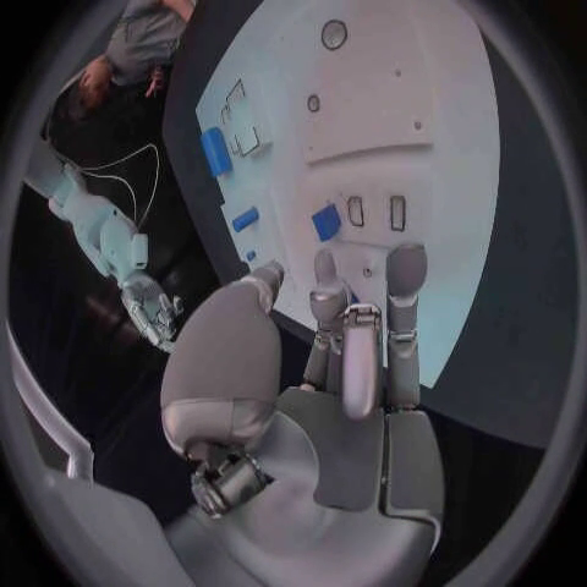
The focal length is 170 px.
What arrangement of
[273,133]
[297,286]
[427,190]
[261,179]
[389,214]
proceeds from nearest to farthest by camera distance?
1. [427,190]
2. [389,214]
3. [273,133]
4. [261,179]
5. [297,286]

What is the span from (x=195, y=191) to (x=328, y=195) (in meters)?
0.401

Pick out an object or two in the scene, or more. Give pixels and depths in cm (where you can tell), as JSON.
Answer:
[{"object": "small blue block", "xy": [325, 221], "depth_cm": 13.7}, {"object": "board", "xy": [415, 110]}]

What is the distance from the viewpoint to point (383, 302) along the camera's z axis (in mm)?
163

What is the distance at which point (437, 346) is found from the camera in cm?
14.3

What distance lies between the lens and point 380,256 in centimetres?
14.1

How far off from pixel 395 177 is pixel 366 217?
38 millimetres

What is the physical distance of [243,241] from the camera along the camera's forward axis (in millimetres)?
304

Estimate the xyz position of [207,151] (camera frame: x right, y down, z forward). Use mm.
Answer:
(-135, -174, 195)

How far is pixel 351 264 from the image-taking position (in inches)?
6.72

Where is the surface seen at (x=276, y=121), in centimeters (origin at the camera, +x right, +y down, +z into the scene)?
(-2.1, -14.9, 14.2)

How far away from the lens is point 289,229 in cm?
21.2

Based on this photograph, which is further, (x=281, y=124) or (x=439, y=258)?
(x=281, y=124)

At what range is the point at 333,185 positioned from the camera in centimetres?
14.1

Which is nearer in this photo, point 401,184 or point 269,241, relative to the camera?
point 401,184

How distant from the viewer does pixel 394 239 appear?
0.124 m

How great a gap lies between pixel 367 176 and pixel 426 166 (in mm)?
48

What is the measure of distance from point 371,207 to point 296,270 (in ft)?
0.458
